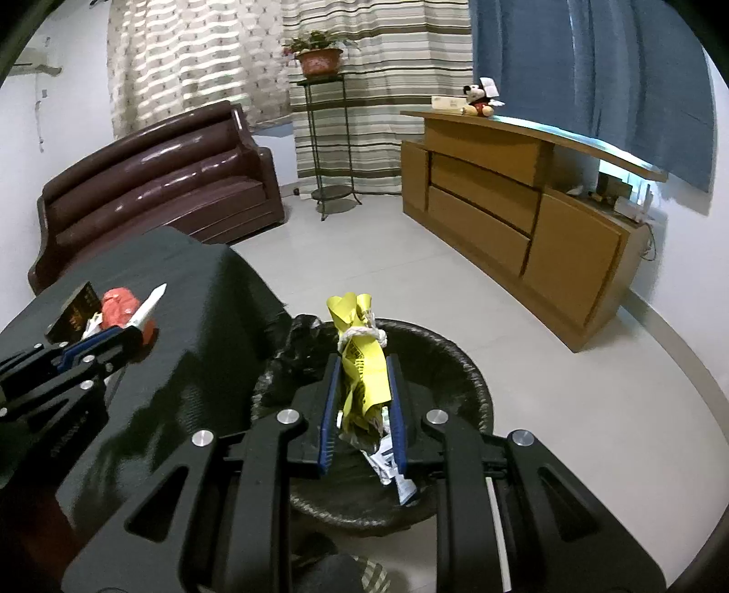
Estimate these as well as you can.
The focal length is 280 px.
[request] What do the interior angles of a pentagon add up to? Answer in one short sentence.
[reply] The interior angles of a pentagon add up to 540 degrees.
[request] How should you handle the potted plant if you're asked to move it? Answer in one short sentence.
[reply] Grip the pot firmly, keep it upright and lift it slowly so the thin stand doesn't tip.
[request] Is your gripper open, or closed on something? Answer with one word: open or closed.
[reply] Closed
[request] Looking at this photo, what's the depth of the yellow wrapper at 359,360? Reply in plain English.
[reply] The yellow wrapper at 359,360 is at a depth of 11.9 centimeters.
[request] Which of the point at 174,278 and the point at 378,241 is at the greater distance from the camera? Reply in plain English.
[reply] Between the point at 174,278 and the point at 378,241, the one lying at greater depth is the point at 378,241.
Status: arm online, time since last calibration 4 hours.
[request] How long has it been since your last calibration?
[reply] 4 hours
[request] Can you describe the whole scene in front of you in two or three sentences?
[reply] I'm in a room with a pale floor, a dark maroon sofa, a table covered with a dark cloth and a wooden counter with a toy on top. Behind them are patterned and blue curtains and a potted plant on a tall stand. Just ahead of me, something yellow is between my gripper's fingers above a round black bin.
